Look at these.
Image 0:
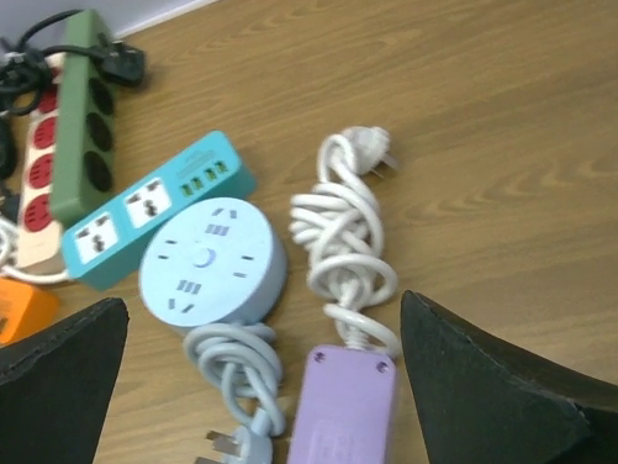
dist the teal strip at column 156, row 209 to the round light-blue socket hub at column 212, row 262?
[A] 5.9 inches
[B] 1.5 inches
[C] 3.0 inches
[C] 3.0 inches

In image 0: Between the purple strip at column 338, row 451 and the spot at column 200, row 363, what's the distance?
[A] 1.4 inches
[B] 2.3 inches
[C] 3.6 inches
[C] 3.6 inches

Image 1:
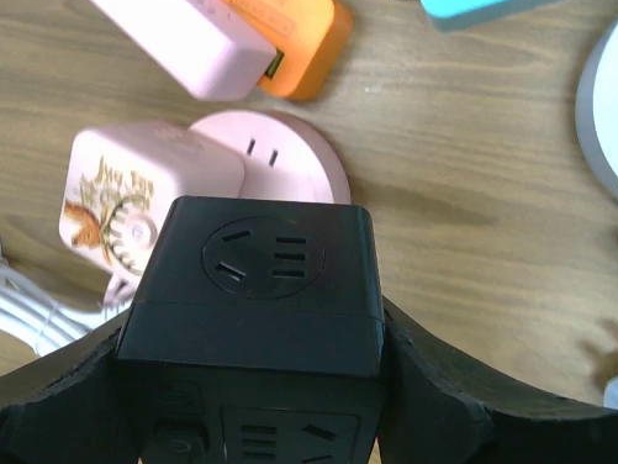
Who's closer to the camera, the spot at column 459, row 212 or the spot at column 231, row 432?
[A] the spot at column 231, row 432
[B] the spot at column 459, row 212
[A] the spot at column 231, row 432

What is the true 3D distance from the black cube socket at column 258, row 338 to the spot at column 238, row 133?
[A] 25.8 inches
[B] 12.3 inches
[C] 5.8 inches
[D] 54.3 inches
[C] 5.8 inches

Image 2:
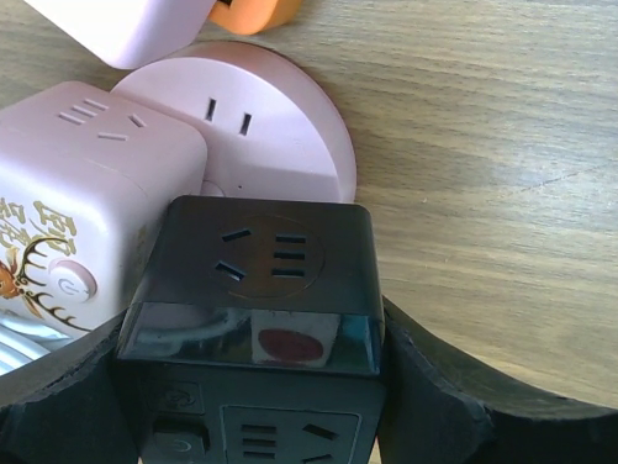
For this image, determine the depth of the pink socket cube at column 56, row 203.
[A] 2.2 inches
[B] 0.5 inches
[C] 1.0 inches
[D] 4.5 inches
[D] 4.5 inches

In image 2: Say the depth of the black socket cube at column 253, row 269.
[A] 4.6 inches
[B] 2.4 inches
[A] 4.6 inches

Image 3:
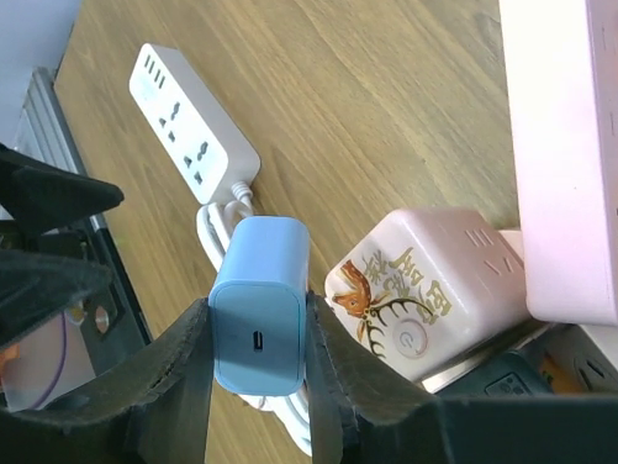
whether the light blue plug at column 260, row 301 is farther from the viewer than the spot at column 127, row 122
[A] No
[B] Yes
[A] No

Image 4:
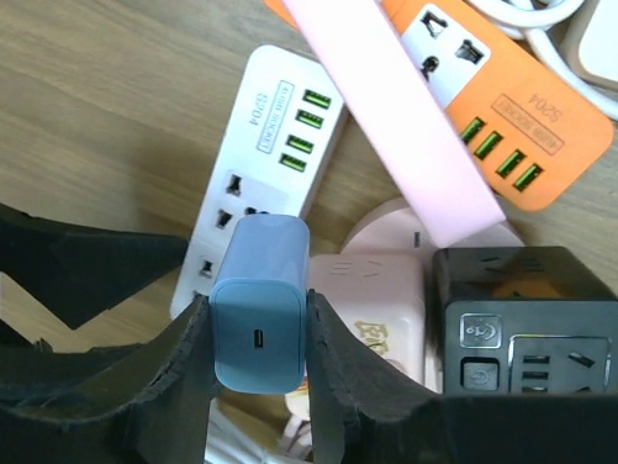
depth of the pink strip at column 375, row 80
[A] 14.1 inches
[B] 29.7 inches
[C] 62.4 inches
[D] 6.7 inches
[D] 6.7 inches

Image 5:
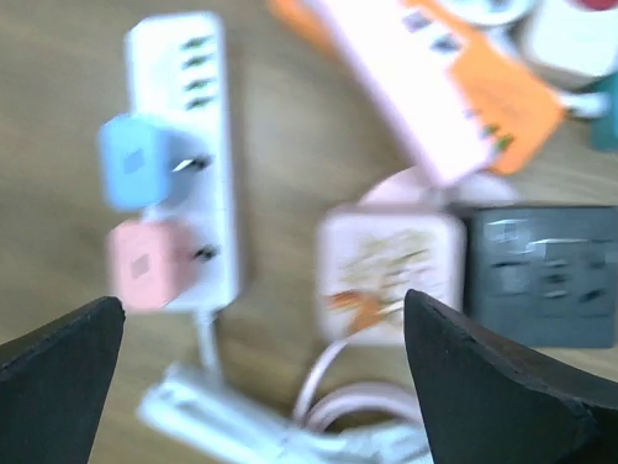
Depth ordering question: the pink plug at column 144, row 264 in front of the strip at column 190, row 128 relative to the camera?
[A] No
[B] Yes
[B] Yes

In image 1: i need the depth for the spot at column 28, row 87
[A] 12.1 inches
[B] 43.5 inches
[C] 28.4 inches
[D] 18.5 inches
[A] 12.1 inches

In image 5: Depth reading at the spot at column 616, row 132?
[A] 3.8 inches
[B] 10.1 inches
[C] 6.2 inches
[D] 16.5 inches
[B] 10.1 inches

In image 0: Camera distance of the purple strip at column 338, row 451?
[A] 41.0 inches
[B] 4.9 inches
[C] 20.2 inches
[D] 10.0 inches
[D] 10.0 inches

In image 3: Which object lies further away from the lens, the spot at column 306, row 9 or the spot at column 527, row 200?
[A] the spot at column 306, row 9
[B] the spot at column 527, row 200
[A] the spot at column 306, row 9

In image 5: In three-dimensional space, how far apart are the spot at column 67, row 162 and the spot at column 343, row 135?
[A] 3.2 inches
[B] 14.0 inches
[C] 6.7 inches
[C] 6.7 inches

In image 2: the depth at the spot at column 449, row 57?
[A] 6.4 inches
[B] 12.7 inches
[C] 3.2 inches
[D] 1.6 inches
[A] 6.4 inches

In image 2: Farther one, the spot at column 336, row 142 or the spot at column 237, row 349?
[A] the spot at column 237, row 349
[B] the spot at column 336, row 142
[B] the spot at column 336, row 142

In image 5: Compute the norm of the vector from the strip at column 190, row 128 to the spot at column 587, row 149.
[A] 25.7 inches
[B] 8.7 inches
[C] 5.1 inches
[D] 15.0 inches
[B] 8.7 inches

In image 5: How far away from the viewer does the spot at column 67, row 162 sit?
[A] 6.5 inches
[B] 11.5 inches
[B] 11.5 inches

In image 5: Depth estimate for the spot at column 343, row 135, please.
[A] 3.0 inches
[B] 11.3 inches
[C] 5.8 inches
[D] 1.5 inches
[B] 11.3 inches

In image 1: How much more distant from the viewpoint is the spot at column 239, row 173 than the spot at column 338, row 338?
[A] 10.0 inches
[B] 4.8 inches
[B] 4.8 inches

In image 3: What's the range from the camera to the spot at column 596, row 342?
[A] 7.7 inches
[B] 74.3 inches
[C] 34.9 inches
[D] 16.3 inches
[A] 7.7 inches

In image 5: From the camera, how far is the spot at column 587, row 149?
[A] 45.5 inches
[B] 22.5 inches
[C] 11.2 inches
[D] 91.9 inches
[C] 11.2 inches

